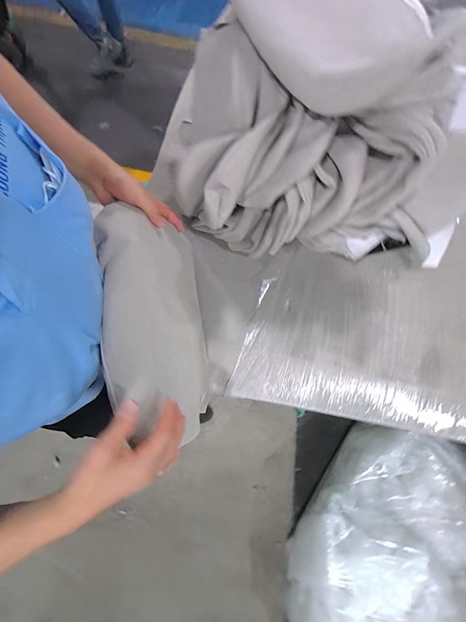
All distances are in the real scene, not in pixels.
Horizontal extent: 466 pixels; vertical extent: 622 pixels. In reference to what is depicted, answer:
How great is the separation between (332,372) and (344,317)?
0.135 metres

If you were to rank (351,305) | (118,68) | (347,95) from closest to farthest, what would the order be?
(347,95)
(351,305)
(118,68)

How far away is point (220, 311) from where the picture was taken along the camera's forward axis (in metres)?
0.622

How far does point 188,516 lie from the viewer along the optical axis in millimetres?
1136

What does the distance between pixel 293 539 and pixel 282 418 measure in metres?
0.451

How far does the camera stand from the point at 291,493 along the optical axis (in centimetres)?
115.0

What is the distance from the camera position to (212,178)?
434 mm

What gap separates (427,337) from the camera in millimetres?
612

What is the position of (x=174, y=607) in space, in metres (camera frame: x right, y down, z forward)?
(-0.236, 1.188, 1.030)

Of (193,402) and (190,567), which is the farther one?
(190,567)

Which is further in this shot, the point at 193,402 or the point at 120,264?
the point at 193,402

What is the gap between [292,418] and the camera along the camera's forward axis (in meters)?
1.244

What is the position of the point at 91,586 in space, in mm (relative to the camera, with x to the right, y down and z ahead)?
(-627, 1220, 1133)

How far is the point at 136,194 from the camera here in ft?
1.504

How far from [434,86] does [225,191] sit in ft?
1.052

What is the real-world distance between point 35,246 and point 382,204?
1.525 ft

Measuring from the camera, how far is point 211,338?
23.62 inches

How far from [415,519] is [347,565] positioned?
0.302 m

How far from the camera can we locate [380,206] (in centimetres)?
41.5

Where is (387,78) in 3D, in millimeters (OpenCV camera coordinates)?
(198, -297, 332)

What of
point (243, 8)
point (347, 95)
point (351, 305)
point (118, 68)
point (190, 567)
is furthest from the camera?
point (118, 68)

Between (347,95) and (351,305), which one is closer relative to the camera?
(347,95)

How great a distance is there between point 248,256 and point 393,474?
0.944 meters
